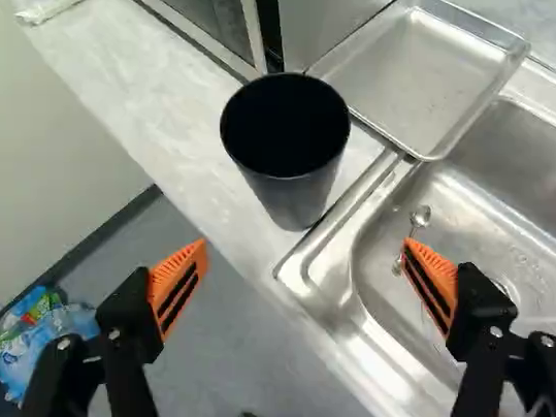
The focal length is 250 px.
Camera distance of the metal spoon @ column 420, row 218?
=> Maybe 0.515 metres.
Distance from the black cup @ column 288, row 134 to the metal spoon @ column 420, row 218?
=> About 0.398 metres, straight-line.
